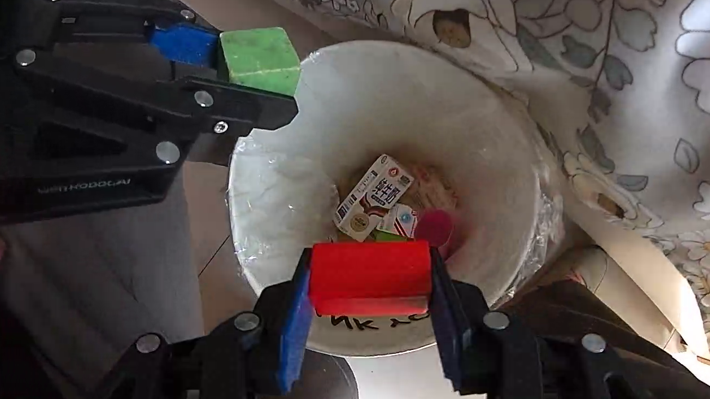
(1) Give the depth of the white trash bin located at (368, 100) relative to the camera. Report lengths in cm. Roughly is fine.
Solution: 35cm
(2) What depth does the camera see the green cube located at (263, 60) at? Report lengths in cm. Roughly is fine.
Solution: 12cm
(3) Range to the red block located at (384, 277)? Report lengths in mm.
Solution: 102mm
